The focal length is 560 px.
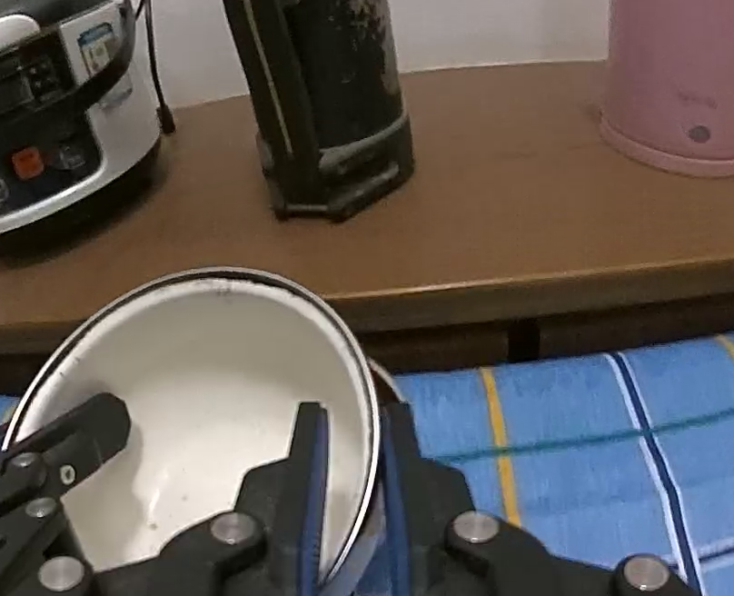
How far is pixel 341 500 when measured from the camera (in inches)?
5.15

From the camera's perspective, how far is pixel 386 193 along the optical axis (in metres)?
0.394

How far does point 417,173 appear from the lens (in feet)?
1.359

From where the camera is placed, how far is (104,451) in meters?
0.144

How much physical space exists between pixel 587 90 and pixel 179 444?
526 millimetres

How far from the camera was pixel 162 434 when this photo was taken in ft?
0.528

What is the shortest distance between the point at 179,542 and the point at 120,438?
0.091 metres

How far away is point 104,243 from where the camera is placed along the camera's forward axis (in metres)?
0.400

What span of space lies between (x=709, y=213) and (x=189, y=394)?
1.134ft

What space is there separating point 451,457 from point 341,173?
0.625ft

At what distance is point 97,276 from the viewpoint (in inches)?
14.39

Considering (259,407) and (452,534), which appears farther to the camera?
(259,407)

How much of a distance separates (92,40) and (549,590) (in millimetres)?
427

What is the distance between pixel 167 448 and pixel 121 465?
0.016 meters

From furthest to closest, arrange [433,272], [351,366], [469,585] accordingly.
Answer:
[433,272] → [351,366] → [469,585]

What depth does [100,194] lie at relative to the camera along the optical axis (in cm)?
39.5

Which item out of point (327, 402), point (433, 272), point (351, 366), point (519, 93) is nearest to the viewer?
point (351, 366)

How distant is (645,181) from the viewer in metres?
0.371

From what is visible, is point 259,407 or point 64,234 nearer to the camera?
point 259,407

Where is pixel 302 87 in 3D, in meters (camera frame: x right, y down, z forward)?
(-0.038, -0.125, 0.315)

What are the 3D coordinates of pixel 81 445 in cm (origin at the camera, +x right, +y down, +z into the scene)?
(-7.4, 3.9, 12.9)

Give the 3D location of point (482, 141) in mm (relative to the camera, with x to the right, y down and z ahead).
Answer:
(98, -131, 448)

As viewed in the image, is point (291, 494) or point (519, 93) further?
point (519, 93)
